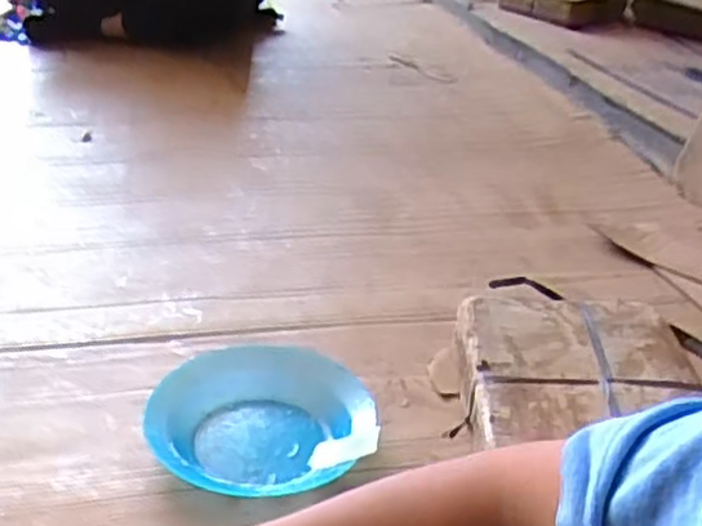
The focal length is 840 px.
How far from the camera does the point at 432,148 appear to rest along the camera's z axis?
1.437 metres

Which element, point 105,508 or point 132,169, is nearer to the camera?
point 105,508

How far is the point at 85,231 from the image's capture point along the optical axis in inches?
43.64

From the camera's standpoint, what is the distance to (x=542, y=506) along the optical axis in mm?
385

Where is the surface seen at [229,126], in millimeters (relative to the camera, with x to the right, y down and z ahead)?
(-207, -231, 1414)

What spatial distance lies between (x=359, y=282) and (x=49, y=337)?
37.6 centimetres

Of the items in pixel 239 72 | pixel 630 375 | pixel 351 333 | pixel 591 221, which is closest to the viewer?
pixel 630 375

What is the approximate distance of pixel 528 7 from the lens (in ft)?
7.024

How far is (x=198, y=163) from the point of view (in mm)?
1273

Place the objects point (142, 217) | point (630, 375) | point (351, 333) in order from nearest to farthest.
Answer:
point (630, 375) < point (351, 333) < point (142, 217)

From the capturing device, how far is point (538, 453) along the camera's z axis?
0.407 meters

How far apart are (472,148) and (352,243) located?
16.99 inches

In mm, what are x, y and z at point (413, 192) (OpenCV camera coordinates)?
(95, -107, 1280)

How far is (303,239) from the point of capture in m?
1.142

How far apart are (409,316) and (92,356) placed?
0.374 metres

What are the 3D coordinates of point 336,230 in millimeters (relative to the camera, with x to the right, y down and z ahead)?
(-21, -46, 1169)

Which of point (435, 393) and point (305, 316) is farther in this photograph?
point (305, 316)

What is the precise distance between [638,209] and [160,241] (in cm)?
71.8

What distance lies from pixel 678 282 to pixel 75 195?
0.835 meters

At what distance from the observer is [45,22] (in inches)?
67.28

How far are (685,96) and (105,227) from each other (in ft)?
3.923

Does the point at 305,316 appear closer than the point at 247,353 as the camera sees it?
No

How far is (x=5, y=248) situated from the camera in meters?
1.053
